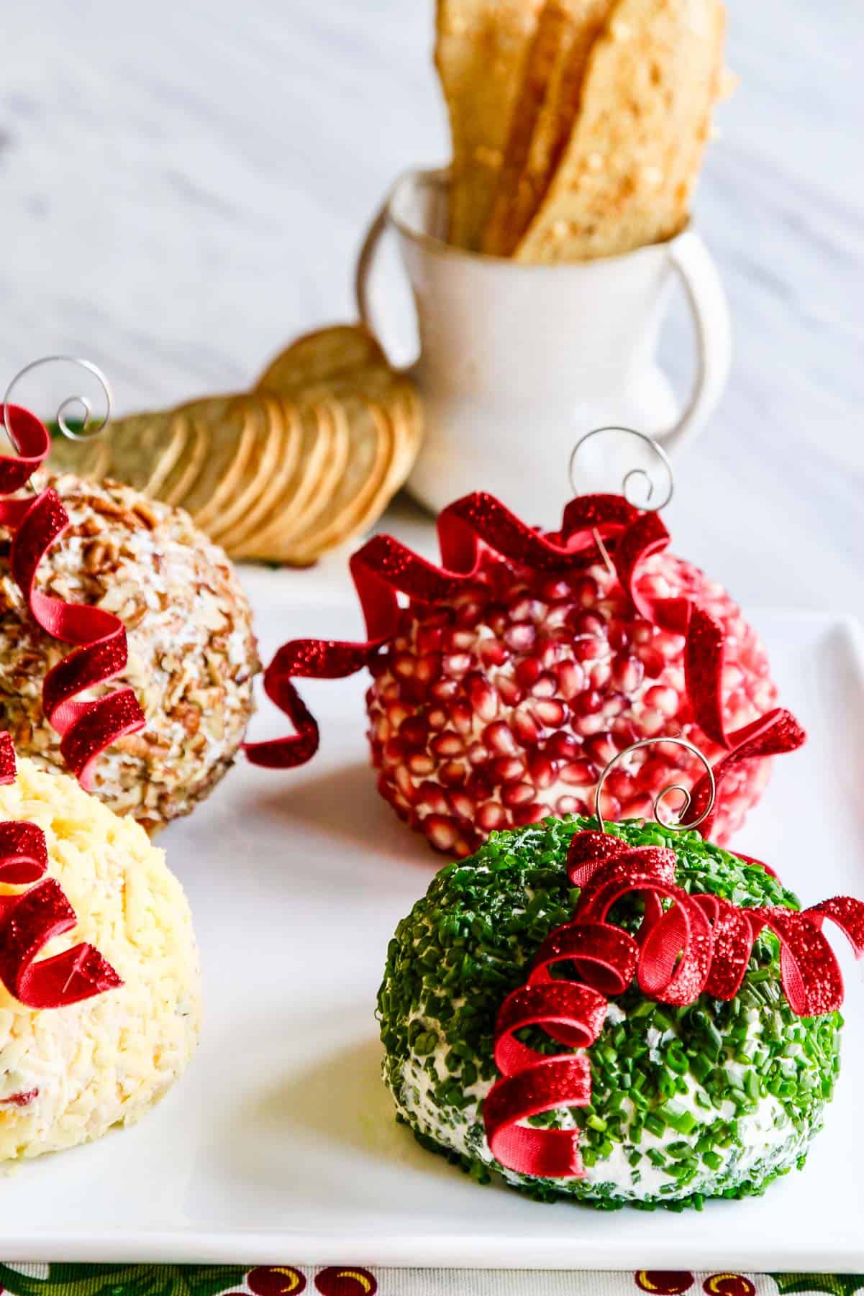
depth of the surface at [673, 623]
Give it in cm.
56.8 cm
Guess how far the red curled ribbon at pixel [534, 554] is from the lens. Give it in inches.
22.8 in
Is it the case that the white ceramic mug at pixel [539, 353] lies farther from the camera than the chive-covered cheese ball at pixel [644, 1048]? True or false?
True
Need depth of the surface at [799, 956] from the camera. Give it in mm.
495 mm
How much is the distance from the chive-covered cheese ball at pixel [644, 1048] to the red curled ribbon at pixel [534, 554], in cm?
13.2 cm
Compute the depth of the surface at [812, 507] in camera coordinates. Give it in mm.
824 mm
